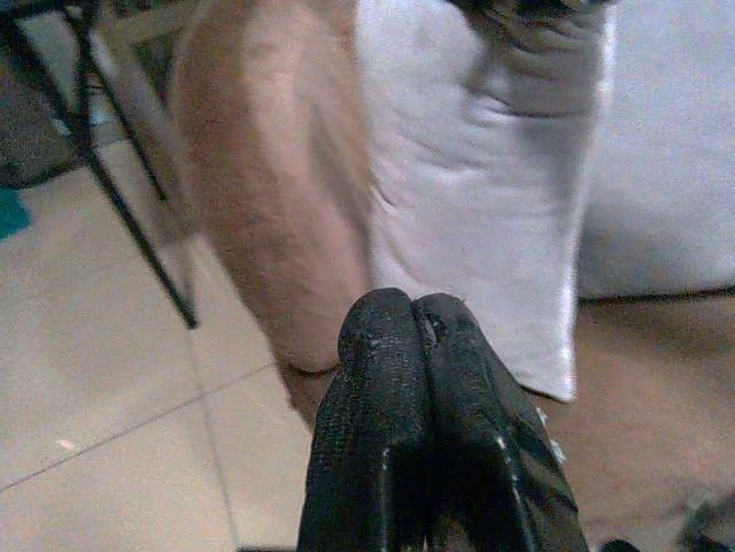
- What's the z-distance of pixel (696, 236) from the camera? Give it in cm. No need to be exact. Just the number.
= 45
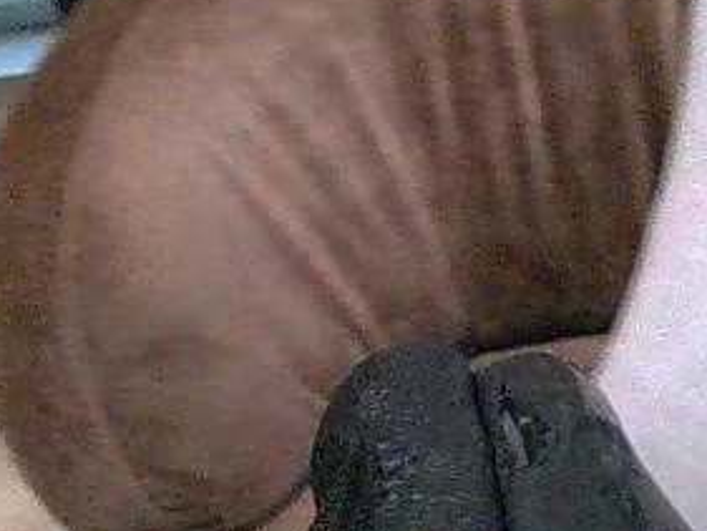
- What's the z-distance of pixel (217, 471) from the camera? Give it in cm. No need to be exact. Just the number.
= 62
